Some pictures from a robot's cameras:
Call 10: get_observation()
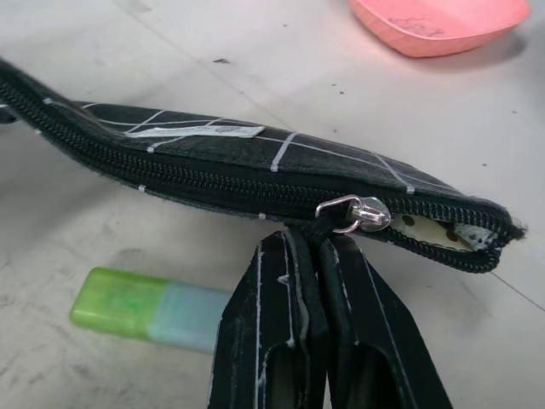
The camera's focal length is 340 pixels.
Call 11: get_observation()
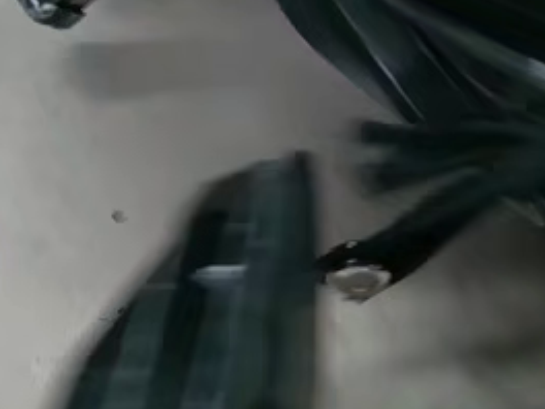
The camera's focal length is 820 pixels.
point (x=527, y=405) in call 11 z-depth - 6.2 inches
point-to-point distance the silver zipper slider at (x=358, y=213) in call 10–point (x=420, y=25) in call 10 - 11.1 inches
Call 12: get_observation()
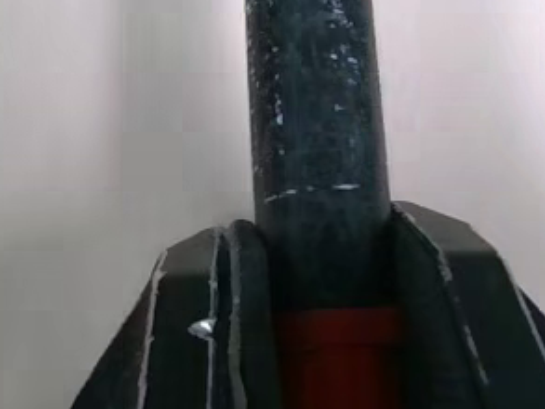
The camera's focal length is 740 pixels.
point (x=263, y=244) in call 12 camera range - 3.4 inches
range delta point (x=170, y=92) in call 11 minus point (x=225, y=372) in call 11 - 3.9 inches
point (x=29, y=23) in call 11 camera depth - 6.5 inches
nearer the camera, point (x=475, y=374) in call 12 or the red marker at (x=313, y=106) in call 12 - point (x=475, y=374) in call 12
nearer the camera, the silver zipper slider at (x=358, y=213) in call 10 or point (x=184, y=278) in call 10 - the silver zipper slider at (x=358, y=213) in call 10
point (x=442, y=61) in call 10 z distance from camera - 10.8 inches
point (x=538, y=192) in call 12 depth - 5.2 inches
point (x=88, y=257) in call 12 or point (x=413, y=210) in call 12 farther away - point (x=88, y=257) in call 12
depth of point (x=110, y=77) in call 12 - 5.4 inches
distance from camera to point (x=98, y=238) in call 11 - 6.0 inches
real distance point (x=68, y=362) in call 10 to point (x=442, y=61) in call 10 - 12.7 inches
